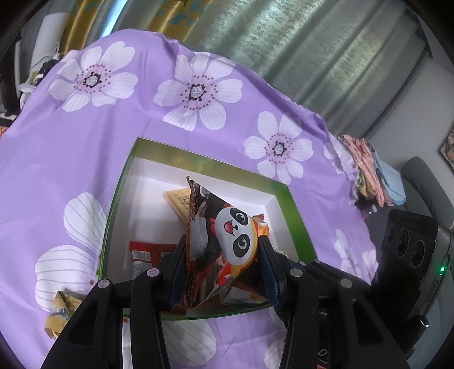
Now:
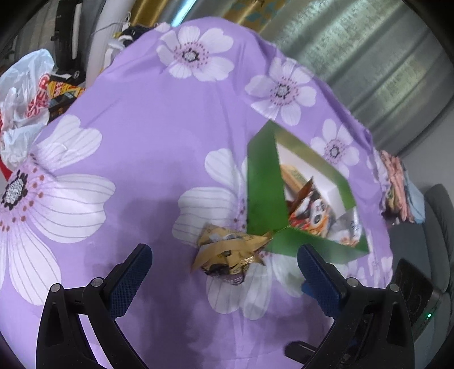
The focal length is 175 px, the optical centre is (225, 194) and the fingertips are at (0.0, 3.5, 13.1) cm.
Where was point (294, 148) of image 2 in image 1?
[198, 164]
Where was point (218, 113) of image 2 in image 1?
[96, 144]
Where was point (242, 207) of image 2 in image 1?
[98, 266]
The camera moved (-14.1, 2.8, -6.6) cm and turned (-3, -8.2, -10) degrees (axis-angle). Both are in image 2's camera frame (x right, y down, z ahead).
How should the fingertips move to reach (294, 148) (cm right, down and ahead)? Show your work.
Match in image 1: (198, 164)
Lens distortion: too large to triangulate
Depth ~ 30.9 cm
Right of the camera ~ 13.3 cm
Down from the camera ~ -8.8 cm
Offset = (right, down, depth) - fingertips = (13.3, -8.8, 30.9) - (0.0, 3.5, 13.1) = (13.3, -12.3, 17.8) cm
Between the fingers? no
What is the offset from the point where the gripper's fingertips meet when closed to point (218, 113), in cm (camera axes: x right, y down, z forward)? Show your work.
Match in image 1: (96, 144)
Lens distortion: too large to triangulate
Depth ~ 30.0 cm
Right of the camera ~ -1.2 cm
Down from the camera ~ -14.9 cm
Offset = (right, down, depth) - fingertips = (-1.2, -14.9, 30.0) - (0.0, 3.5, 13.1) = (-1.2, -18.4, 16.9) cm
Between the fingers? no
